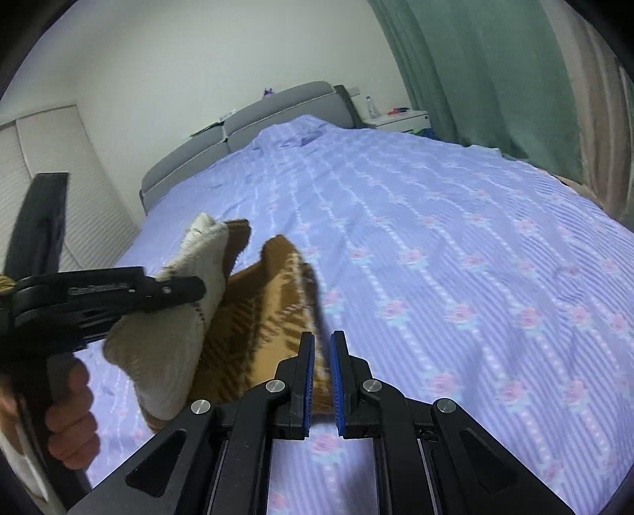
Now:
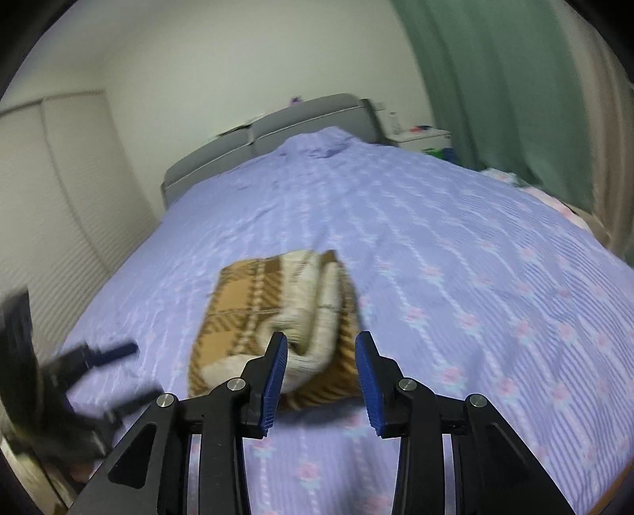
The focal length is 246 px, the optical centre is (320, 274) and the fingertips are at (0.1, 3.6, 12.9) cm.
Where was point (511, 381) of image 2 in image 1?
[518, 384]
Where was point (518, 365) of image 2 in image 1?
[525, 362]
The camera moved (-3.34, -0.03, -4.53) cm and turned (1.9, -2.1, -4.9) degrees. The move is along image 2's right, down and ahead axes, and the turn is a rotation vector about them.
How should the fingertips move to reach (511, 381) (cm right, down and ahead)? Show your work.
Same point in image 1: (518, 384)
Lens distortion: too large to triangulate
Estimated depth ≈ 16.8 cm
Right of the camera ≈ 18.7 cm
Down from the camera ≈ 10.4 cm
From the fingertips = (right, down, depth) - fingertips = (18.7, 10.4, 16.8) - (0.1, 3.6, 12.9) = (18.6, 6.8, 3.9) cm
Would closing now pinch that exact spot? no
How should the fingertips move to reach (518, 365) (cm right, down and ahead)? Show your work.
Same point in image 1: (525, 362)
Lens distortion: too large to triangulate
Estimated depth ≈ 17.4 cm
Right of the camera ≈ 20.0 cm
Down from the camera ≈ 9.1 cm
From the fingertips = (right, down, depth) - fingertips = (20.0, 9.1, 17.4) - (0.1, 3.6, 12.9) = (19.9, 5.5, 4.5) cm
Would closing now pinch that exact spot? no
